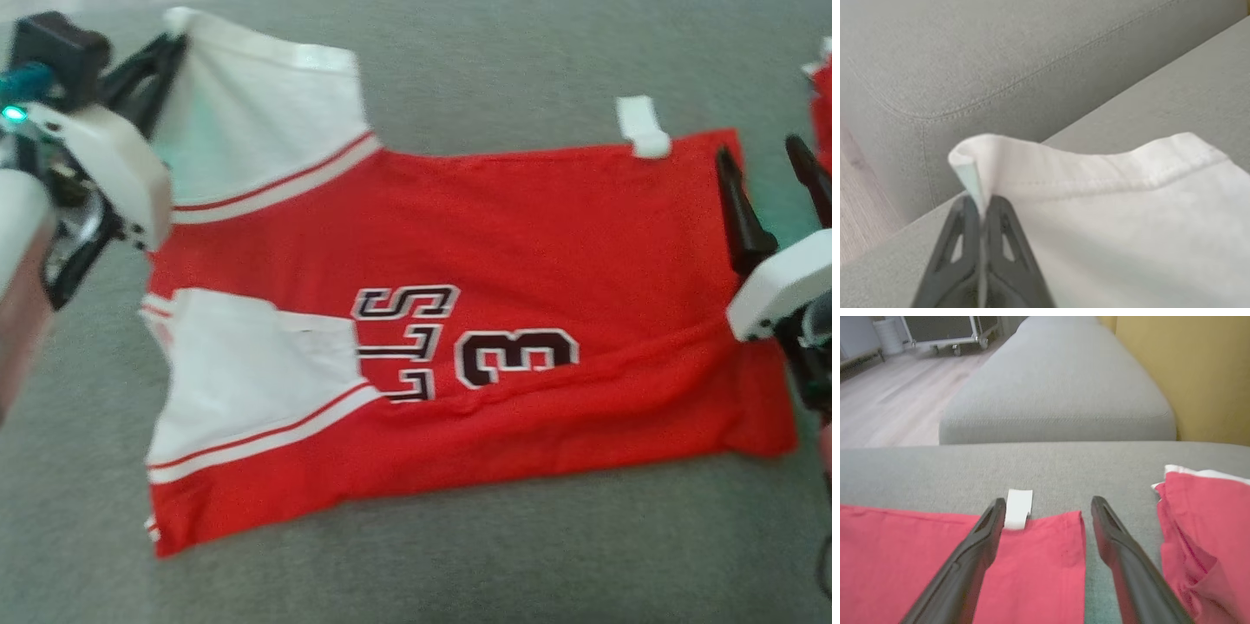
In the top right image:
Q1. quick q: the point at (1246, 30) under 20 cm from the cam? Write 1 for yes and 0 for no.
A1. 0

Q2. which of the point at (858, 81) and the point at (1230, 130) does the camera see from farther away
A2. The point at (858, 81)

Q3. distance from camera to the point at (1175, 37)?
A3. 56.8 cm

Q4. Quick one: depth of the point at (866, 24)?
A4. 56.1 cm

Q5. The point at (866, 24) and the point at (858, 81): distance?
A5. 10.8 cm

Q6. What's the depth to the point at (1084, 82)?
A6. 50.4 cm

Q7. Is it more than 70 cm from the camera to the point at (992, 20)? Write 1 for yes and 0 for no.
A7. 0

